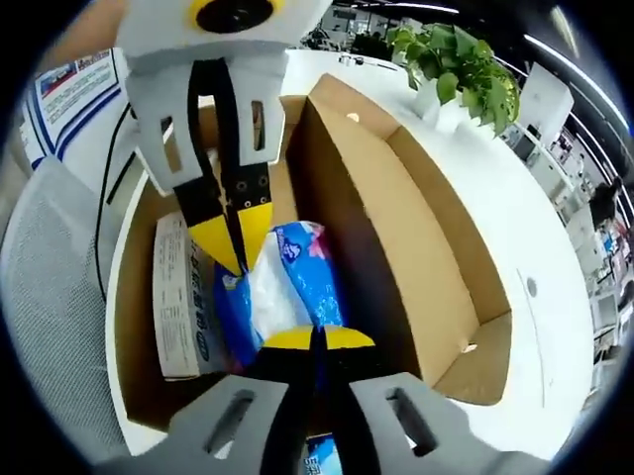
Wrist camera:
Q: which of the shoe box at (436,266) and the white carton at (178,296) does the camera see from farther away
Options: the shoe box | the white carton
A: the shoe box
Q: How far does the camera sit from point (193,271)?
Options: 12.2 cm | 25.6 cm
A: 12.2 cm
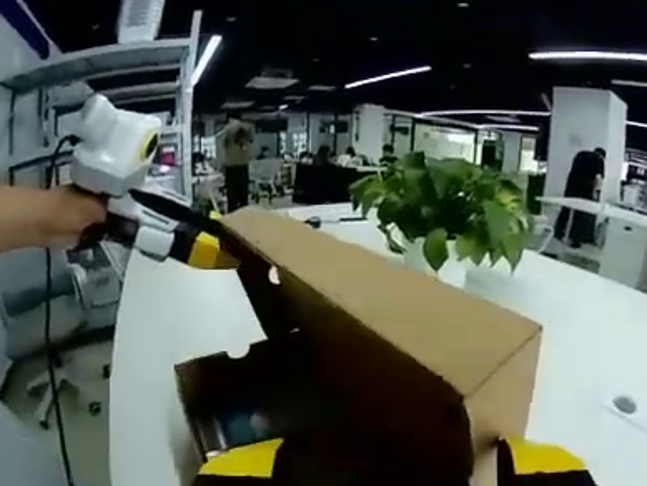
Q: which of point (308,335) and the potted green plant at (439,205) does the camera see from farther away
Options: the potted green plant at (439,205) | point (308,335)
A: the potted green plant at (439,205)
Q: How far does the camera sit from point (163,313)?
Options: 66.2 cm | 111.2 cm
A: 66.2 cm
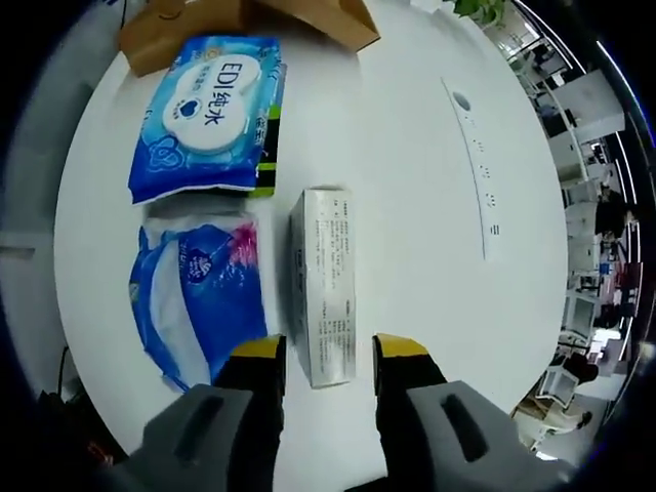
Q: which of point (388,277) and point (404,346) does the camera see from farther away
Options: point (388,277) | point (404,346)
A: point (388,277)
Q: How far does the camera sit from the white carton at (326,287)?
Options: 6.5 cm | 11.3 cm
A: 11.3 cm
